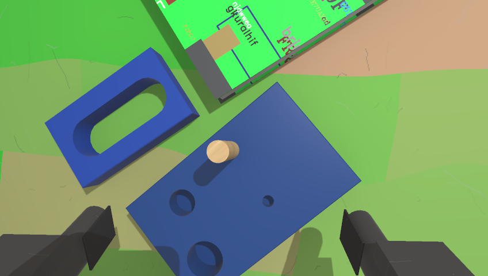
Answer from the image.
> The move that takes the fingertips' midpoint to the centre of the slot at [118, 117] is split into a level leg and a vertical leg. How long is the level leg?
About 3 inches
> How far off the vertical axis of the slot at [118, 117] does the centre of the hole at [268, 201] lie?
About 4 inches
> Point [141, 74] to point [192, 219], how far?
About 3 inches
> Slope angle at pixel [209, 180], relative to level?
About 0°
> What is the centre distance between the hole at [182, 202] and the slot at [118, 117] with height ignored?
About 2 inches
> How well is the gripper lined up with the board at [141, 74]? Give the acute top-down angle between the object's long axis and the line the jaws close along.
About 34°
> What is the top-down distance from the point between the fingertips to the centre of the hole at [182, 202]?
About 1 inch
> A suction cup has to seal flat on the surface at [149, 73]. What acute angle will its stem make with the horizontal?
About 90°
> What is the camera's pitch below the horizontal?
About 83°
